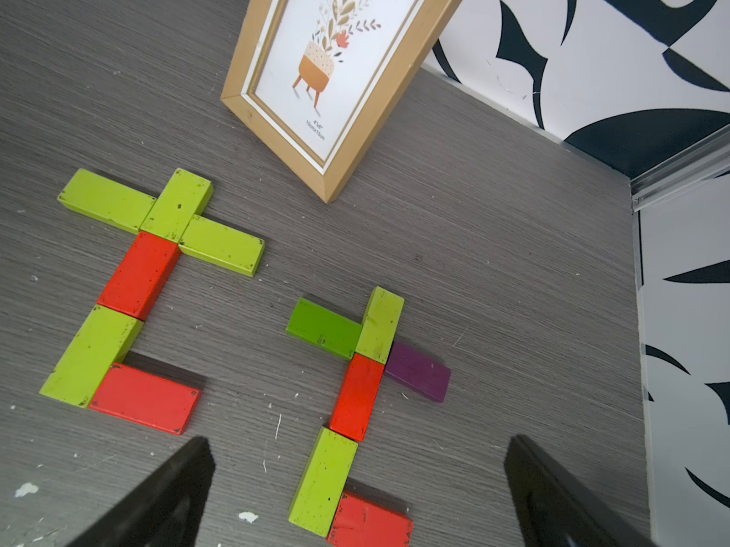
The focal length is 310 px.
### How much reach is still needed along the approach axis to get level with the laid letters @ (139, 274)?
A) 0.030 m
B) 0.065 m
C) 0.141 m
C

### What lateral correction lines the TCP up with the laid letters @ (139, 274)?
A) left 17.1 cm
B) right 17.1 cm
A

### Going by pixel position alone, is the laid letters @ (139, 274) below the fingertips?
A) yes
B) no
B

